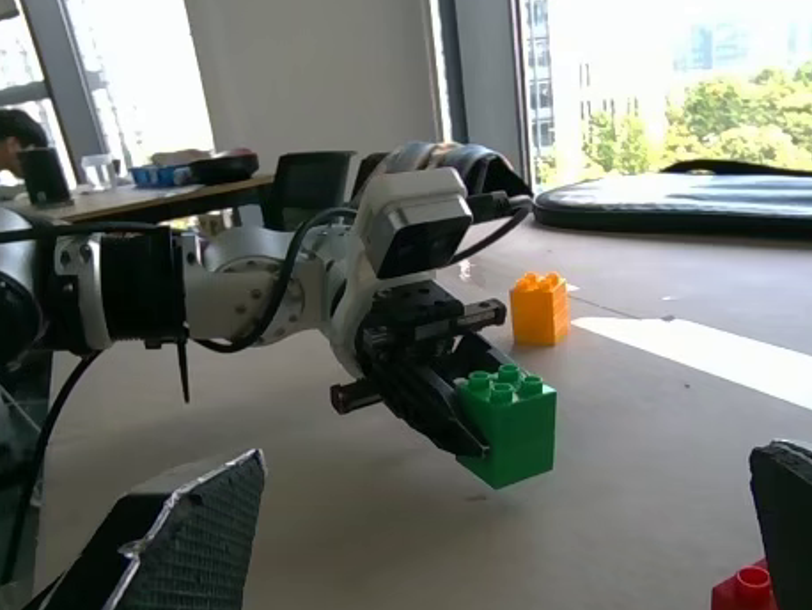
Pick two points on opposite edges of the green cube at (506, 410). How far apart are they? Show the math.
Real span: about 5.1 cm
Endpoints: (505, 366), (508, 484)
Span in pixels = sqrt((508 - 505)^2 + (484 - 366)^2) = 118 px
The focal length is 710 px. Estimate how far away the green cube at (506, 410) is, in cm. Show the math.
Depth = focal length * real span / span in pixels = 710 * 5.1 / 118 = 30.7 cm
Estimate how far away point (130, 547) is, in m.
0.068
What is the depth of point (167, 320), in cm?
36.6
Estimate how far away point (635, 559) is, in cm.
25.7
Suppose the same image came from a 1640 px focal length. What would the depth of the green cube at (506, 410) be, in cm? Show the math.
Depth = focal length * real span / span in pixels = 1640 * 5.1 / 118 = 70.9 cm
